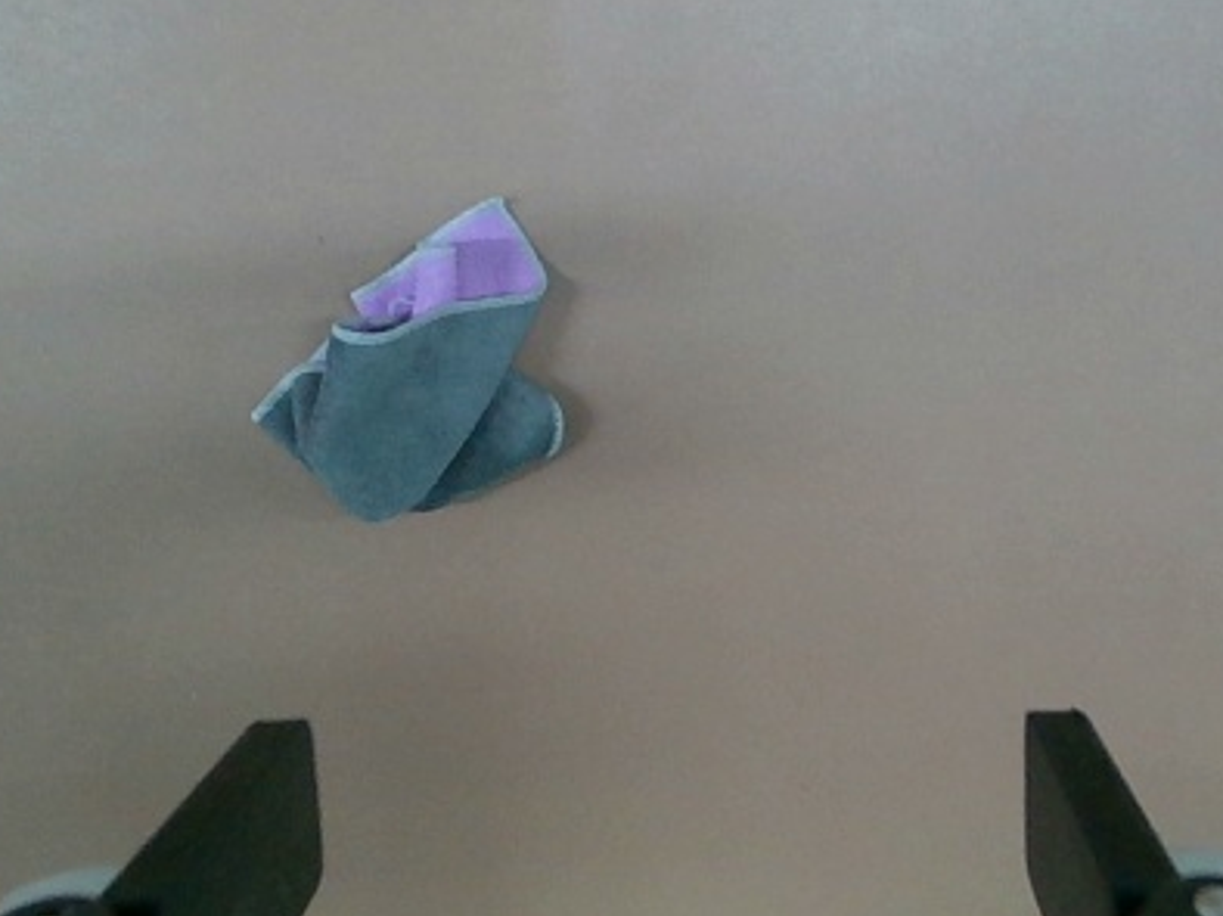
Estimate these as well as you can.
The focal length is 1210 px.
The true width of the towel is 126 mm.
